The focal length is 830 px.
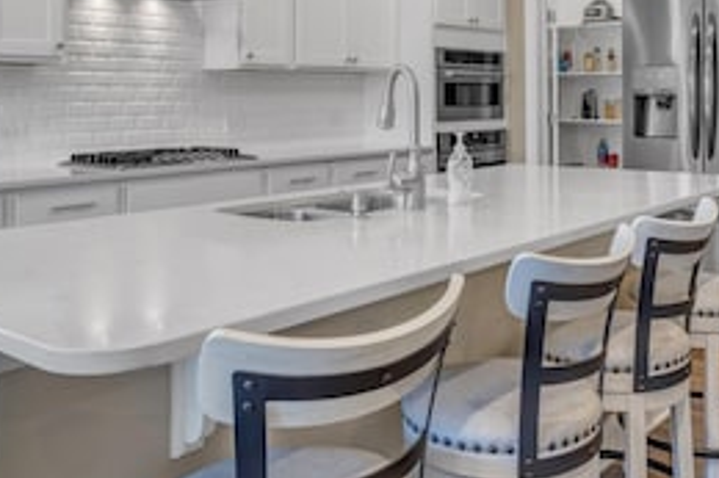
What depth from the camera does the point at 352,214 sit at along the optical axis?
2399mm

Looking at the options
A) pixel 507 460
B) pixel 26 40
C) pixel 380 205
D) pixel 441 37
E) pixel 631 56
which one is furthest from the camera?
pixel 441 37

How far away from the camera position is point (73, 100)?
425 centimetres

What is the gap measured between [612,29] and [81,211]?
3.76 meters

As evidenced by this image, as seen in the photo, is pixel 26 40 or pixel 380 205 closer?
pixel 380 205

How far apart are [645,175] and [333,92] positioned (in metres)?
2.79

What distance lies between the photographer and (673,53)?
14.1 feet

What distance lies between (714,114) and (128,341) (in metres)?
3.77

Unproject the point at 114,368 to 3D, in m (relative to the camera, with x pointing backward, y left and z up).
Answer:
(-1.15, 0.31, -0.16)

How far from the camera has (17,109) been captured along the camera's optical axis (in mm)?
4051

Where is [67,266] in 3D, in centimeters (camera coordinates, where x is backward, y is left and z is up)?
(-169, 55, -4)

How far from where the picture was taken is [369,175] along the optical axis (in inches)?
197

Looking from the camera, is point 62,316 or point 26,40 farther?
point 26,40

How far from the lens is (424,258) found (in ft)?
5.58

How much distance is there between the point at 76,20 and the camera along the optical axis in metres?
4.20

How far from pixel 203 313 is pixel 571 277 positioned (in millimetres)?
680

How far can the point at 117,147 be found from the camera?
4457 mm

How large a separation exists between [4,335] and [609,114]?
5052 mm

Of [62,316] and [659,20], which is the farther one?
[659,20]

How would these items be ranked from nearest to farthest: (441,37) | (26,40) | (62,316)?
(62,316) < (26,40) < (441,37)

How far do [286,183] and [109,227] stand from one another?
2.37 m

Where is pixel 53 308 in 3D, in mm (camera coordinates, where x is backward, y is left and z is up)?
(-1356, 459, -95)

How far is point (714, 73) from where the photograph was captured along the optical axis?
13.6ft
